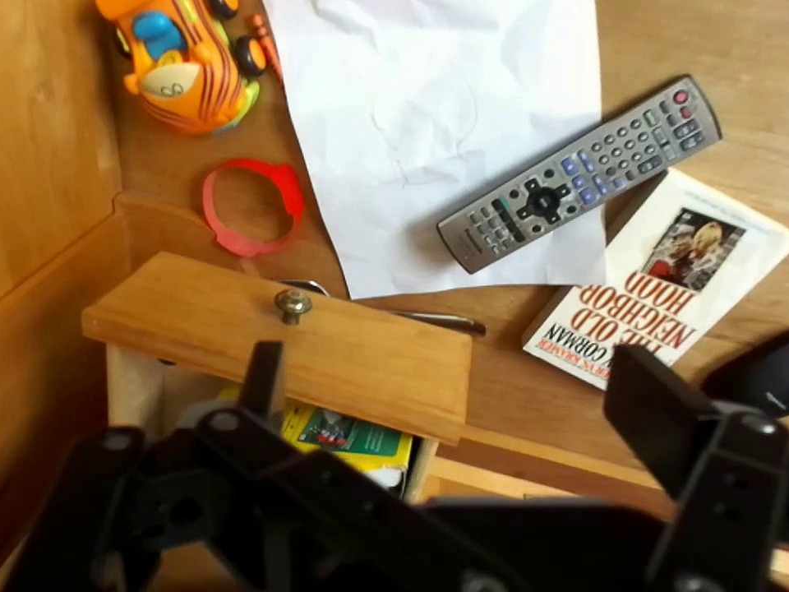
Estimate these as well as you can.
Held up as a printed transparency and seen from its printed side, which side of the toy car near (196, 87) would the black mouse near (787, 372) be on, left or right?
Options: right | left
right
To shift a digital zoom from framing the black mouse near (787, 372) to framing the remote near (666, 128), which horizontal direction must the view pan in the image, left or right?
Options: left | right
left
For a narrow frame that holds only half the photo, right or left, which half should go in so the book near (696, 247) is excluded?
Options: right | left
left
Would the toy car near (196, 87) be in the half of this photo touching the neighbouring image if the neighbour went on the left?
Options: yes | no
yes
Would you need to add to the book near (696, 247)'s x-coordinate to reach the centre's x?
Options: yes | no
no
